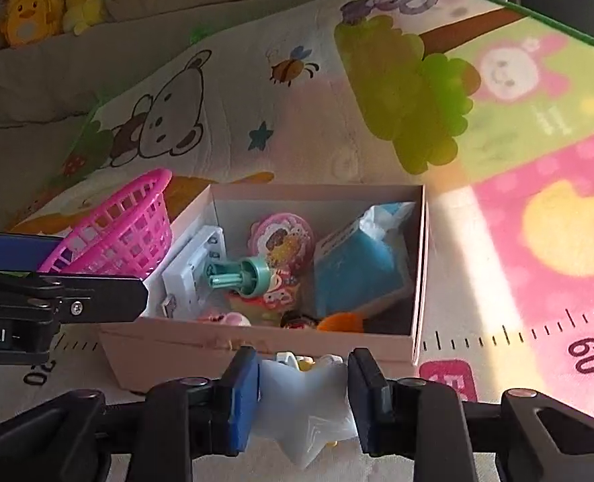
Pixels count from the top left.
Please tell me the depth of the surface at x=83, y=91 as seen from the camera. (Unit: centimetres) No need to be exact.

About 146 cm.

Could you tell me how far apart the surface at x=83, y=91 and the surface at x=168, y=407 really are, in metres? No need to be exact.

Around 1.61 m.

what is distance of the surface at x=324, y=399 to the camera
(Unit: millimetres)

Estimated at 128 mm.

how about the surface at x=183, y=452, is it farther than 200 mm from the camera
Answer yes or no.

no

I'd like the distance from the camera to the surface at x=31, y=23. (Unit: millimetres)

The camera is 1494 mm from the surface at x=31, y=23.

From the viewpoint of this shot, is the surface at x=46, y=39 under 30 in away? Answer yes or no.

no

